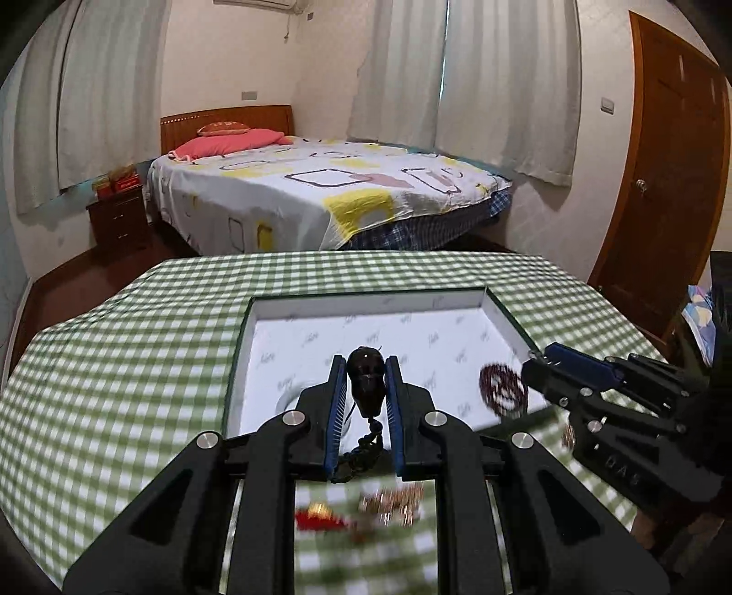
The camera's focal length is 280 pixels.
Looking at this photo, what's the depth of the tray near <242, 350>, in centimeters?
Somewhere near 27.6 cm.

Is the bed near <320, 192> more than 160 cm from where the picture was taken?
No.

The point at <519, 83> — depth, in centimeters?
109.9 cm, roughly.

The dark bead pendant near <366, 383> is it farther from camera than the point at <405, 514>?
No.

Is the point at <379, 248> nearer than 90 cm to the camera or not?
Yes.

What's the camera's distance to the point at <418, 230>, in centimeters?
Somewhere near 85.8 cm.

